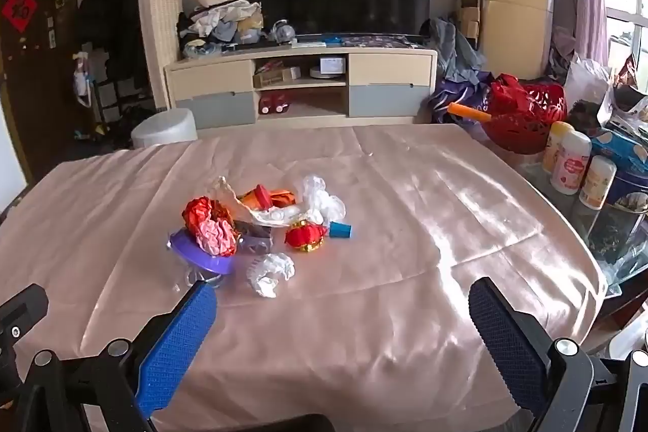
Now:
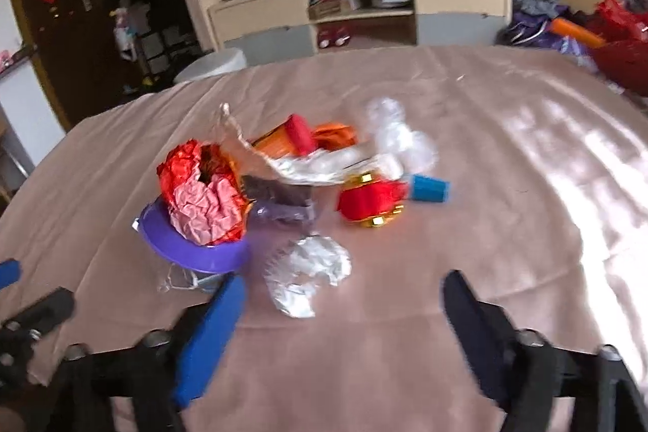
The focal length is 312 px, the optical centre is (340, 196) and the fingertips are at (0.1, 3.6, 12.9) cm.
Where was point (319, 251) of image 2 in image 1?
[279, 260]
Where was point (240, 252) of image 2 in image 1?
[230, 263]
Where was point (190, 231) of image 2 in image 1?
[208, 247]
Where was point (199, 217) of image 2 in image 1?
[213, 239]
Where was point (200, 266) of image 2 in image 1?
[213, 268]
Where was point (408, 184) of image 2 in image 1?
[327, 227]
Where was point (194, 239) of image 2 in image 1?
[210, 252]
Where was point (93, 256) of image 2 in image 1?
[111, 270]
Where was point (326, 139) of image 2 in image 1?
[277, 200]
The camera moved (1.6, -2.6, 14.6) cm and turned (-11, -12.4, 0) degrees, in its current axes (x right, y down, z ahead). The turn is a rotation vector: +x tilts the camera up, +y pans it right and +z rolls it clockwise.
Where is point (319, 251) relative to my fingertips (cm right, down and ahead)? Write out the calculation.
In image 1: (279, 260)
Lens distortion: small
Corrected for the turn = (279, 260) rotated by (11, 12.4, 0) degrees = (348, 198)
Parallax in y = 198 - 251 = -53 px
Pixels from centre = 198 - 196 = 2 px
Depth = (focal length * move down - pixels from centre * move ahead) / parallax = (312 * (-2.6) - 2 * 14.6) / (-53) = (-811.2 - 29.2) / (-53) = -840.4 / (-53) = 15.9 cm
Right of the camera = (x - centre x) * depth / focal length = (319 - 340) * 15.9 / 312 = -1.1 cm
Down from the camera = (y - centre y) * depth / focal length = (251 - 196) * 15.9 / 312 = 2.8 cm
From the fingertips = (right, down, depth) - fingertips = (-1.1, 2.8, 15.9) - (0.1, 3.6, 12.9) = (-1.2, -0.8, 3.0) cm
Between the fingers? no
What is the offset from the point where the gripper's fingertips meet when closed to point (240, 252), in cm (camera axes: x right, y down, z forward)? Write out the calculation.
In image 1: (230, 263)
Lens distortion: too large to triangulate
Depth by eye ~ 17.9 cm
Right of the camera ~ -6.0 cm
Down from the camera ~ 3.4 cm
From the fingertips = (right, down, depth) - fingertips = (-6.0, 3.4, 17.9) - (0.1, 3.6, 12.9) = (-6.1, -0.2, 5.0) cm
Between the fingers? no
